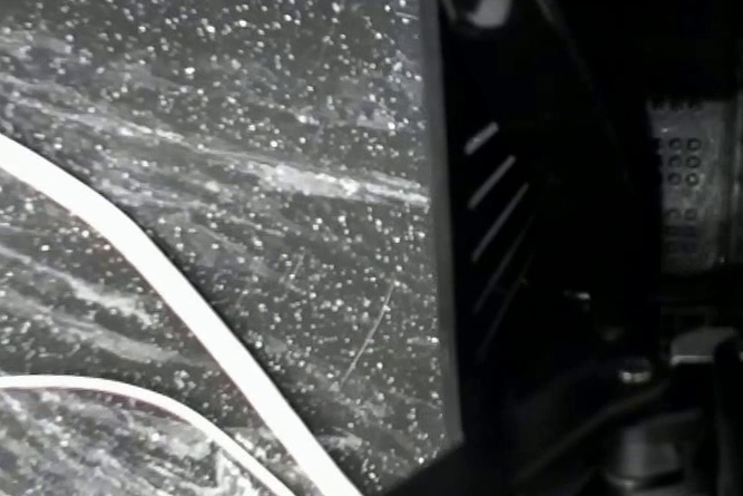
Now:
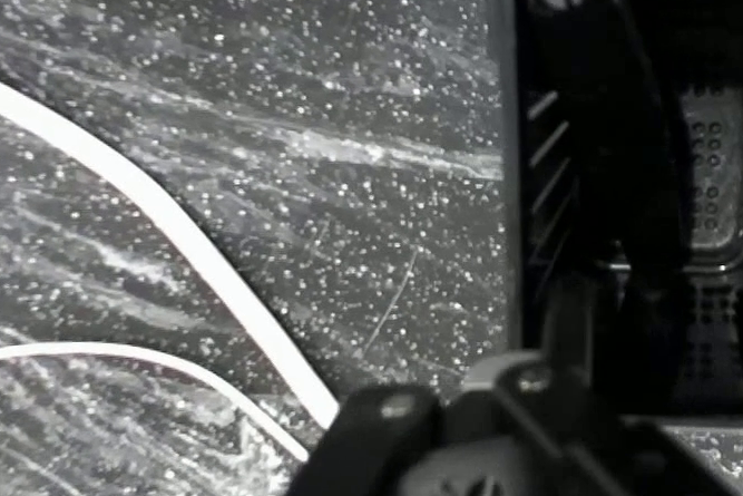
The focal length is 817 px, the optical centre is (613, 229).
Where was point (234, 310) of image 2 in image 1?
[206, 343]
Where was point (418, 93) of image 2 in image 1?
[393, 127]
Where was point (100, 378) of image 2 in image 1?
[73, 411]
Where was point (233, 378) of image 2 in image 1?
[208, 411]
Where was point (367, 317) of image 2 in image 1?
[343, 350]
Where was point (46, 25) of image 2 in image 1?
[12, 56]
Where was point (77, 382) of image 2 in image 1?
[50, 415]
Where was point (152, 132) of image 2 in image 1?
[122, 165]
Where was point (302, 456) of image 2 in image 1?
[280, 491]
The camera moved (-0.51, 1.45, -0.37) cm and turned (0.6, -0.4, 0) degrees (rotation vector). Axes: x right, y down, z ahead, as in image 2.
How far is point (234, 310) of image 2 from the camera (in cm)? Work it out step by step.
Same point in image 1: (206, 343)
Lens distortion: small
Corrected for the turn = (206, 343) rotated by (-0.6, 0.4, 0) degrees = (212, 351)
Parallax in y = 351 − 310 = 41 px
Pixels from centre = 351 − 229 = 122 px
Depth = (focal length × move down − pixels from centre × move ahead) ÷ parallax = (817 × 1.45 − 122 × (-0.37)) ÷ 41 = (1184.65 − (-45.14)) ÷ 41 = 1229.79 ÷ 41 = 30.0 cm
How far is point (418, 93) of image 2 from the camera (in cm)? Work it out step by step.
Same point in image 1: (393, 127)
Lens distortion: small
Corrected for the turn = (393, 127) rotated by (-0.6, 0.4, 0) degrees = (399, 136)
Parallax in y = 136 − 93 = 43 px
Pixels from centre = 136 − 229 = -93 px
Depth = (focal length × move down − pixels from centre × move ahead) ÷ parallax = (817 × 1.45 − (-93) × (-0.37)) ÷ 43 = (1184.65 − 34.41) ÷ 43 = 1150.24 ÷ 43 = 26.7 cm
